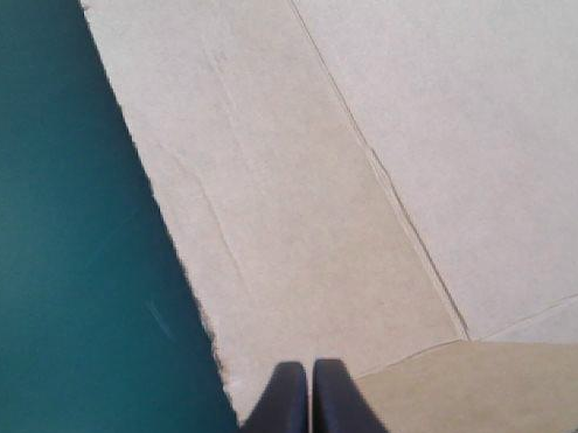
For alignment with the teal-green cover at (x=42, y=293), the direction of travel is left.
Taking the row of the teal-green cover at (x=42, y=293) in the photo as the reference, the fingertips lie below it.
